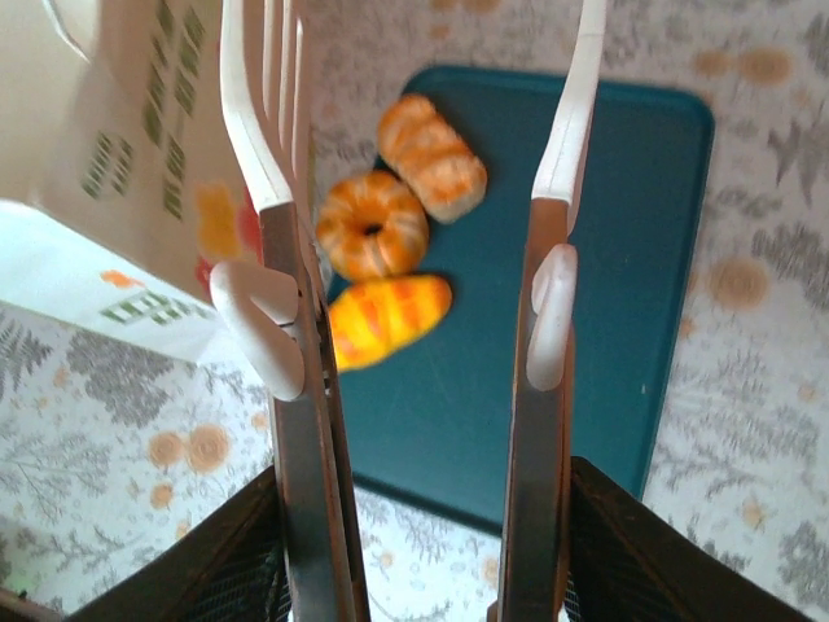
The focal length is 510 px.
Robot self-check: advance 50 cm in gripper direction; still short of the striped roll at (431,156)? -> No.
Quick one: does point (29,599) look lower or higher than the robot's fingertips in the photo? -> Point (29,599) is lower in the photo.
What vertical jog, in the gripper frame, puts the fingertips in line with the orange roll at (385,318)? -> Go 3.9 in down.
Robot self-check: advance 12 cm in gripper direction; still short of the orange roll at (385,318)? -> Yes.
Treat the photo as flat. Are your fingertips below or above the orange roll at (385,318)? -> In the photo, the fingertips are below the orange roll at (385,318).
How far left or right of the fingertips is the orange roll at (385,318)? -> It comes to 1.0 in to the left.
